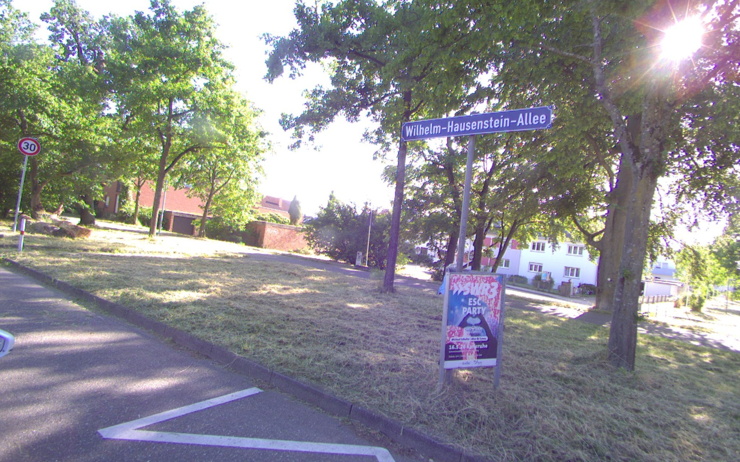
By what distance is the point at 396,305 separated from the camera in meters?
8.69

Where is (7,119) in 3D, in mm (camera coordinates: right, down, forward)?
(-17554, -5670, 18334)

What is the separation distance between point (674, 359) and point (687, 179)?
37.7 ft

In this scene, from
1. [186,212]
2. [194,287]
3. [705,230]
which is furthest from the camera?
[186,212]

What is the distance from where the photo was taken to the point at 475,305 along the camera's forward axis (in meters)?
3.66

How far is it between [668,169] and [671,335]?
26.3 feet

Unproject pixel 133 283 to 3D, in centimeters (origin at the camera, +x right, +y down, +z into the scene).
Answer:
(-455, 78, 725)

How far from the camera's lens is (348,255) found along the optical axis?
72.3 ft

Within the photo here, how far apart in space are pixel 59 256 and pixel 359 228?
52.7 ft

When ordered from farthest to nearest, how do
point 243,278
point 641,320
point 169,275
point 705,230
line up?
point 705,230 → point 243,278 → point 169,275 → point 641,320

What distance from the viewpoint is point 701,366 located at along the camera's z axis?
6569mm

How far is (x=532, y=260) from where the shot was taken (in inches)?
1966

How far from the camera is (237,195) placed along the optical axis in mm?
32192

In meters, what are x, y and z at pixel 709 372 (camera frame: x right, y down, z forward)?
(5.69, 2.12, 6.40)

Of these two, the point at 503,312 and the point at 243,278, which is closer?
the point at 503,312

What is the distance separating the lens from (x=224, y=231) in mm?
33798

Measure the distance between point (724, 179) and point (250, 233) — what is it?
29.0m

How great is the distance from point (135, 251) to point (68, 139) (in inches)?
425

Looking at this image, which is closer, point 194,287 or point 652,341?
point 194,287

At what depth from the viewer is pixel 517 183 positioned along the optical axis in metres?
18.3

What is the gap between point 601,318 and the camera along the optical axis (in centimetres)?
1205

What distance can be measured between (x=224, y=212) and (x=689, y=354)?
3033cm
